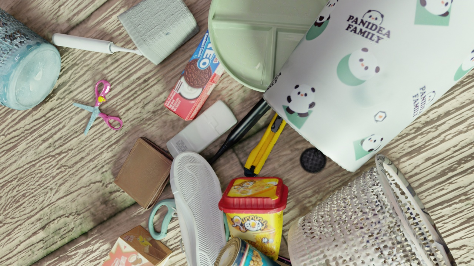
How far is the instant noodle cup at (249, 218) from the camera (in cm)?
61.0
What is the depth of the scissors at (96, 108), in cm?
72.7
